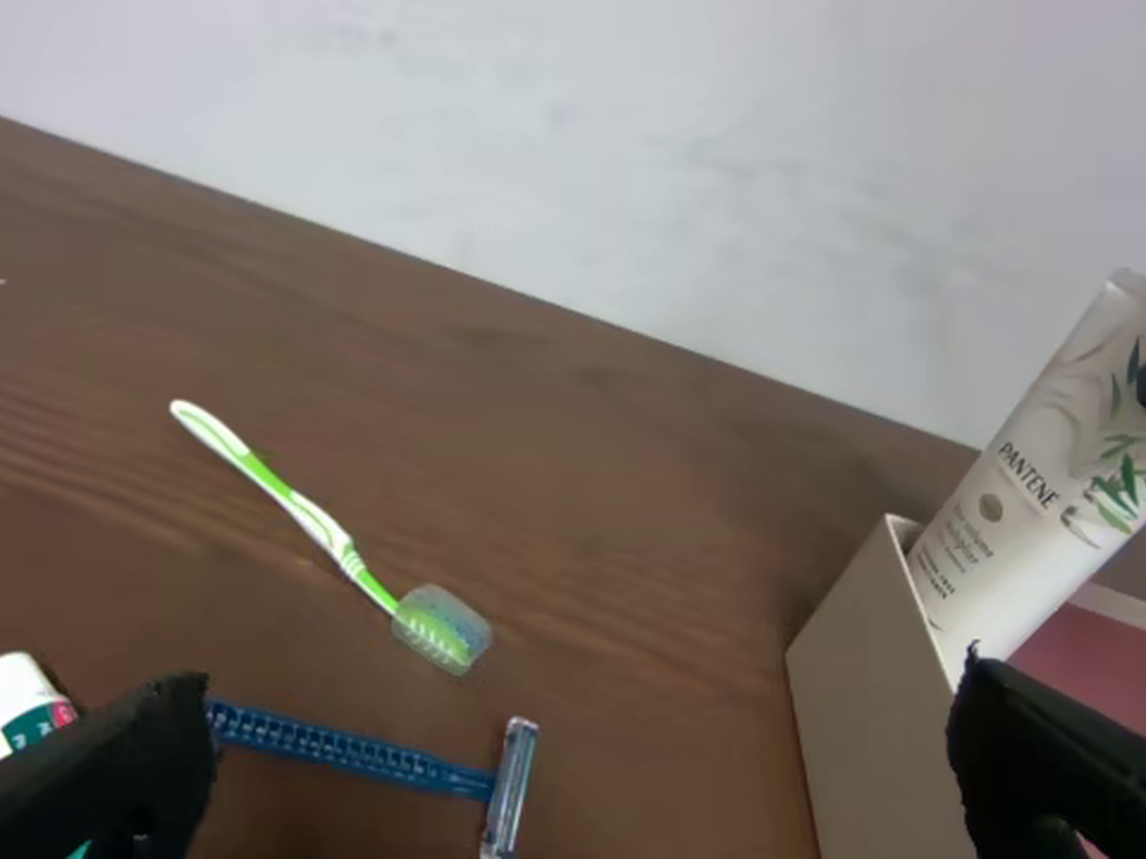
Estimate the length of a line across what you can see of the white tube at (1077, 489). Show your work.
True size ≈ 5.4 cm
Opposite edges: (1007, 418), (1126, 539)
Apparent size = √((1126 - 1007)² + (539 - 418)²) = 170 px
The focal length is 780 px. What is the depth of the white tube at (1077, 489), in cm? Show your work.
Depth = focal length × true size / apparent size = 780 × 5.4 / 170 = 24.8 cm
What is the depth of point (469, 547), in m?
0.353
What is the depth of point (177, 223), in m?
0.510
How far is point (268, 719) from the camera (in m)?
0.251
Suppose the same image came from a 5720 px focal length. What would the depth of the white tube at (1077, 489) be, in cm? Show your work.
Depth = focal length × true size / apparent size = 5720 × 5.4 / 170 = 181.7 cm
